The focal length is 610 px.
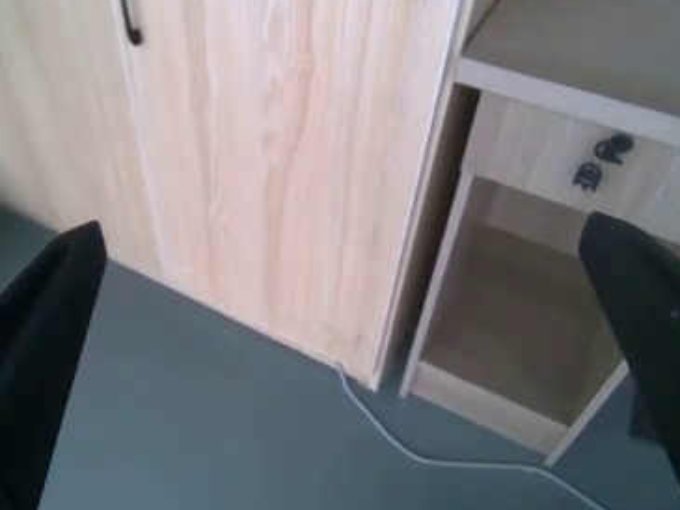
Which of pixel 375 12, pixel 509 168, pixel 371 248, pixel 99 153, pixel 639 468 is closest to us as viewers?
pixel 375 12

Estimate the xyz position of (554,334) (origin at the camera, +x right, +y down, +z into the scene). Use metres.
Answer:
(0.361, 0.136, 1.103)

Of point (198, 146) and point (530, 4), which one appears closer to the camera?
point (530, 4)

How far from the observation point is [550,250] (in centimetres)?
122.1

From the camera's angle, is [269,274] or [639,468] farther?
[639,468]

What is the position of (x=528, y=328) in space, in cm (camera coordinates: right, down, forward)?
(31.8, 12.7, 110.6)

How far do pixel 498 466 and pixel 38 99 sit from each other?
0.963 m

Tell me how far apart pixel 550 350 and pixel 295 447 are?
1.511 ft

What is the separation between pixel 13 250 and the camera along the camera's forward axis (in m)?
1.214

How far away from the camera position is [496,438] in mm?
1096

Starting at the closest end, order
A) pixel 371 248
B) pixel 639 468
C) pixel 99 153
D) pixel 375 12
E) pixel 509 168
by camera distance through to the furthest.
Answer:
pixel 375 12 → pixel 509 168 → pixel 371 248 → pixel 99 153 → pixel 639 468

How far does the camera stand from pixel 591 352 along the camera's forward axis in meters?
1.059

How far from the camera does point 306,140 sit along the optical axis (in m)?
0.776

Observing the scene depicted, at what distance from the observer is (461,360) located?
1.055 m

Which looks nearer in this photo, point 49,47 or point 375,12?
point 375,12

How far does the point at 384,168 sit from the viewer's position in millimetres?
759

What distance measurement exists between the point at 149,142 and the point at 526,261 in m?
0.718

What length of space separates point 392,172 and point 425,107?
0.328 feet

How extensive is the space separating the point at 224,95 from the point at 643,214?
500 millimetres

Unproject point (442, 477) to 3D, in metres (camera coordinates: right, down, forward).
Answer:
(0.164, 0.368, 1.041)

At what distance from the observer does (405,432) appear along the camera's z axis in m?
1.080

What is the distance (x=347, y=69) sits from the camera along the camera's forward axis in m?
0.689

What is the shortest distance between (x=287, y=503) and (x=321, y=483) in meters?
0.064
